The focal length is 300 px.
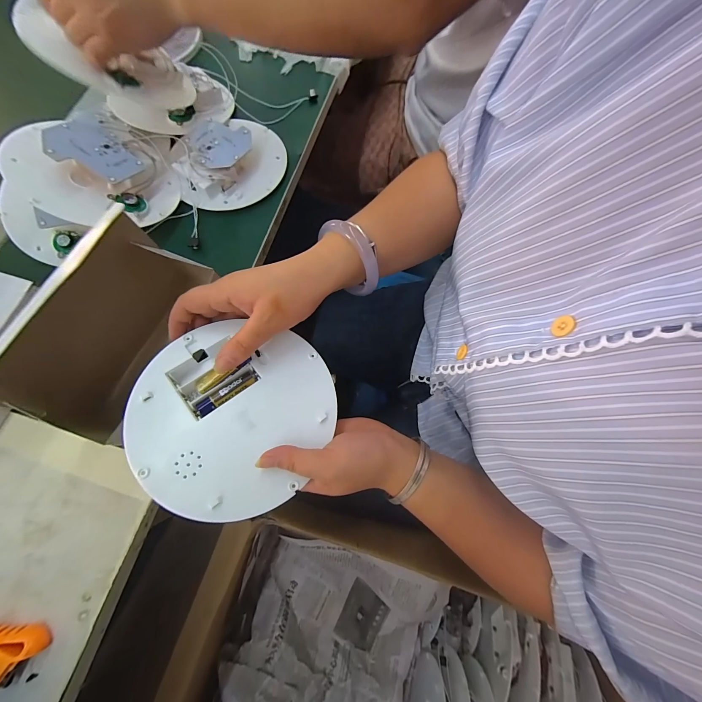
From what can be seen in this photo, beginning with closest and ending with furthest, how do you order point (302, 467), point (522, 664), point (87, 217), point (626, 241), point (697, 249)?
point (697, 249) < point (626, 241) < point (302, 467) < point (87, 217) < point (522, 664)

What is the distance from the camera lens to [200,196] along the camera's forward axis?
365mm

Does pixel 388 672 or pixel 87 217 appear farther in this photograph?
pixel 388 672

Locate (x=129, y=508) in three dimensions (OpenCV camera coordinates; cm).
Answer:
(-19.9, 14.1, 27.1)

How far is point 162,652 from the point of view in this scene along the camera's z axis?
36.0 cm

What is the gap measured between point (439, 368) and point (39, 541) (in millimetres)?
373

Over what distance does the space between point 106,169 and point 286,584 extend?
23.66 inches

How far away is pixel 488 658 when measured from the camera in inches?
17.73

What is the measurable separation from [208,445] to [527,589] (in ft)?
0.88

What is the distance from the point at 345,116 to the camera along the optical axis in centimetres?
65.2

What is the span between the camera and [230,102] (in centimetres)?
41.0

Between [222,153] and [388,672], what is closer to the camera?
[222,153]

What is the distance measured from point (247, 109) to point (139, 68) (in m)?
0.13

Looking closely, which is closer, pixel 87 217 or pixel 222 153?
pixel 87 217

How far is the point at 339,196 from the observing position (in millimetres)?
748

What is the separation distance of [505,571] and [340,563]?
29.0 centimetres

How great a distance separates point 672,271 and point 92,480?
43.7 centimetres

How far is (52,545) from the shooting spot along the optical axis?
259mm

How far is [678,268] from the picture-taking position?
13.7 cm

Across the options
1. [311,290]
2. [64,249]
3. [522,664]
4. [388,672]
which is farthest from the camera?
[388,672]

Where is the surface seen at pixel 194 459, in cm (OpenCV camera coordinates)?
(-11.2, 7.8, 21.6)

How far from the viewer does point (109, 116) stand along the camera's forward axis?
14.77 inches

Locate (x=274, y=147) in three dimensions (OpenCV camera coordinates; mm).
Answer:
(-102, -269, 399)
